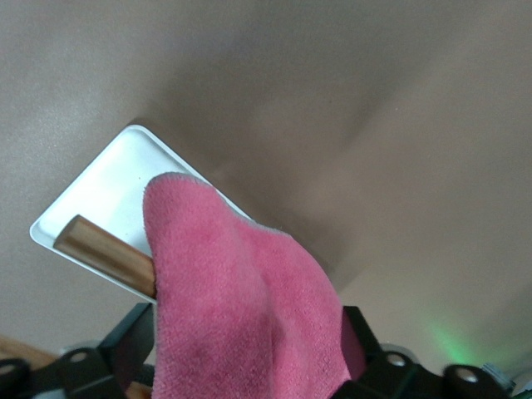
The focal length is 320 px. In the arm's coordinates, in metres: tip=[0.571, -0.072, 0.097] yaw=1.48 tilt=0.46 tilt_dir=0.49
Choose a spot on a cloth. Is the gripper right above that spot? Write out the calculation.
Cloth: at (253, 324)
Going straight down, the gripper lands at: (248, 324)
Gap right in the picture ≈ 0.000 m
Gap up in the picture ≈ 0.015 m
Picture right, in the arm's axes = (cos(yaw), sin(yaw)) = (cos(1.48), sin(1.48)) = (0.091, 0.996)
Picture up, in the arm's axes = (-sin(yaw), cos(yaw)) = (-0.996, 0.091)
Move = gap right × picture right + gap up × picture up = 0.000 × (0.091, 0.996) + 0.015 × (-0.996, 0.091) = (-0.015, 0.001) m
New position = tip + move = (0.571, -0.072) + (-0.015, 0.001) = (0.556, -0.071) m
Length of the move = √((-0.015)² + 0.001²) = 0.015 m
Lined up (within 0.02 m)? 0.015 < 0.02, so yes
